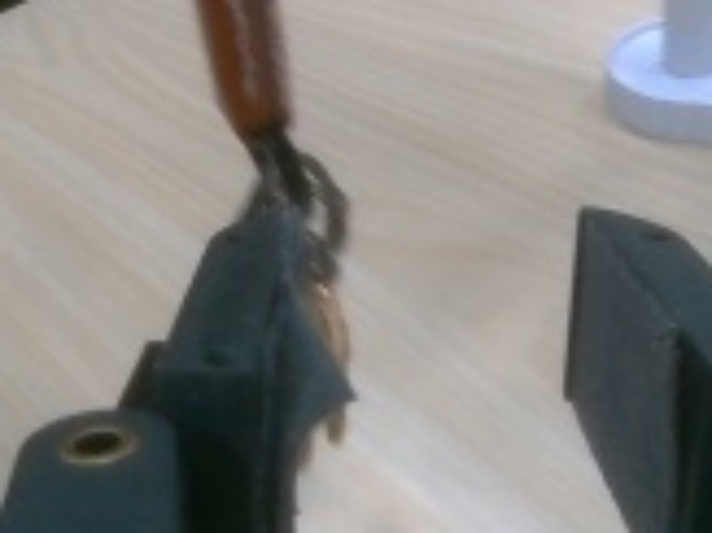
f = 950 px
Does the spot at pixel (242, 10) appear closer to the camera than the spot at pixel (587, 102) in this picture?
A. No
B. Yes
B. Yes
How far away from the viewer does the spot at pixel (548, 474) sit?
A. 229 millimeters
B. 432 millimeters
A. 229 millimeters
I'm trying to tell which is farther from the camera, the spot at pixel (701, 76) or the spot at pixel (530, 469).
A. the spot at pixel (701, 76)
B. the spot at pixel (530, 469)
A. the spot at pixel (701, 76)
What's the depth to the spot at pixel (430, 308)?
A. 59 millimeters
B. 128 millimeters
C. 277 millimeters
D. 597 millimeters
C. 277 millimeters
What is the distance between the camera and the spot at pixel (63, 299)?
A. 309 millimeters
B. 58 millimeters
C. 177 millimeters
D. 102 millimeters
A. 309 millimeters
